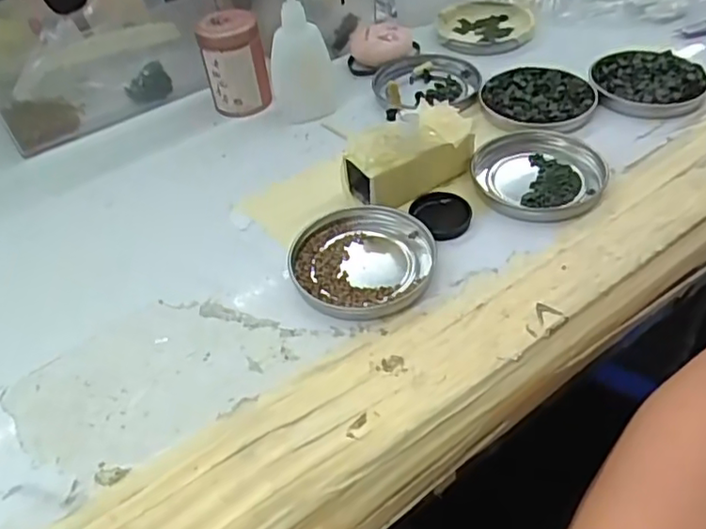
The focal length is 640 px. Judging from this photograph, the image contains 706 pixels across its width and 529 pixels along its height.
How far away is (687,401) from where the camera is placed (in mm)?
294

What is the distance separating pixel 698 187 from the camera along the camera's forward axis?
1.227 feet

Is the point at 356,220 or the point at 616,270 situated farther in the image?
the point at 356,220

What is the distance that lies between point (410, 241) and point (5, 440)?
8.98 inches

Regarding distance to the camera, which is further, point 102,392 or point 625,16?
point 625,16

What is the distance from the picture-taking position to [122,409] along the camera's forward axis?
0.302 m

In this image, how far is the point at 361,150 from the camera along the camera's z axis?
1.217 ft

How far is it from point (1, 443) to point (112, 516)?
0.077 metres

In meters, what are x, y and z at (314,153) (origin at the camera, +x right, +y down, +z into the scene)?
(-0.027, -0.077, 0.443)

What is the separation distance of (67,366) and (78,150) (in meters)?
0.197

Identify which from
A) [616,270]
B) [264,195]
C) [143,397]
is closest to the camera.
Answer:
[143,397]

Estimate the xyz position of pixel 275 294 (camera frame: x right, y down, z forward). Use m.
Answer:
(-0.042, 0.016, 0.344)

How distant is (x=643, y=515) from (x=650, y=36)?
1.380 feet

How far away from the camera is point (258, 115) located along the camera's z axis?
473mm

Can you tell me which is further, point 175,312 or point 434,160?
point 434,160

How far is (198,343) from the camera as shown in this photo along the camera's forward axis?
32.6cm

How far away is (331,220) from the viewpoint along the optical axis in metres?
0.375

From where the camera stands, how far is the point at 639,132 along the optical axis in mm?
425

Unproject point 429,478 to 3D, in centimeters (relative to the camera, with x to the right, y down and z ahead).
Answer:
(3.4, 9.5, 28.4)

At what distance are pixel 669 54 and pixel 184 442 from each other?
16.78 inches

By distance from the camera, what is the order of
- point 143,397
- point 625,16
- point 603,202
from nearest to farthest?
point 143,397
point 603,202
point 625,16

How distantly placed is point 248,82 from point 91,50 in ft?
0.365

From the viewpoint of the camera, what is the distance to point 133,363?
1.050 feet
